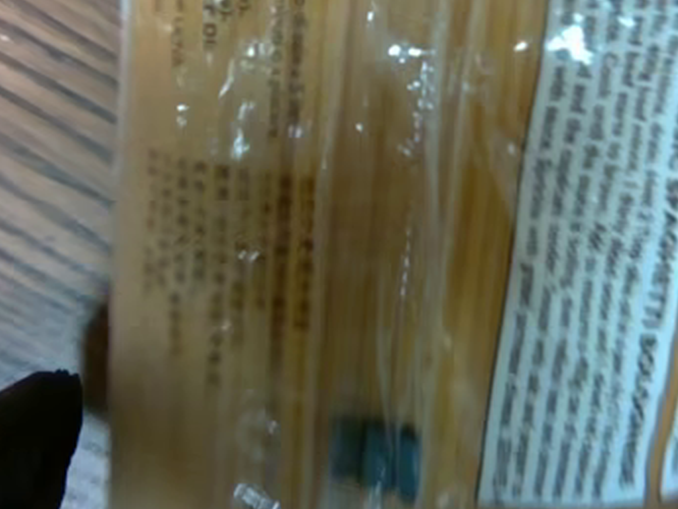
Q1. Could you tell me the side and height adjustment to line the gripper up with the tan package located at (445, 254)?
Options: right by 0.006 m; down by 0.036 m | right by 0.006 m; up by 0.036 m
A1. right by 0.006 m; up by 0.036 m

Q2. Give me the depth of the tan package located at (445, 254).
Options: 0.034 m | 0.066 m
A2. 0.066 m

